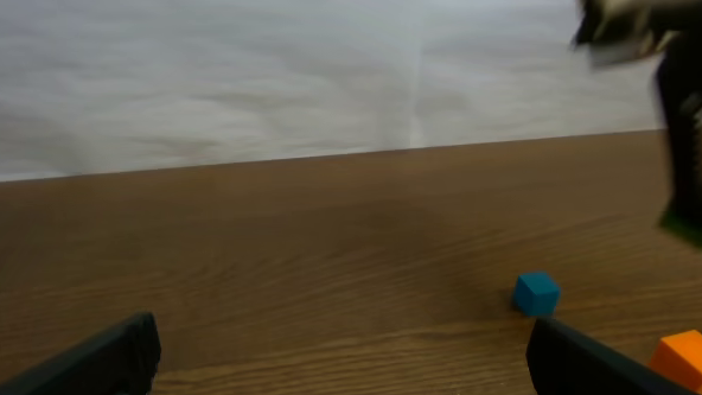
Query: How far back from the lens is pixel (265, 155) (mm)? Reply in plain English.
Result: In camera coordinates, pixel (265, 155) has a depth of 637 mm.
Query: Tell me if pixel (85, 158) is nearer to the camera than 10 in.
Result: no
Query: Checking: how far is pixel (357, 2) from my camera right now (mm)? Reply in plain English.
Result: From where the picture was taken, pixel (357, 2) is about 552 mm away.
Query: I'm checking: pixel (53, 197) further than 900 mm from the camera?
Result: no
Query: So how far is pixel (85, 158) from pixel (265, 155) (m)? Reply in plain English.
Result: Measured in 3D, the distance from pixel (85, 158) to pixel (265, 155) is 0.270 m.
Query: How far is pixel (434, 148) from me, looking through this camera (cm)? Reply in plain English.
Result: In camera coordinates, pixel (434, 148) has a depth of 69.0 cm.
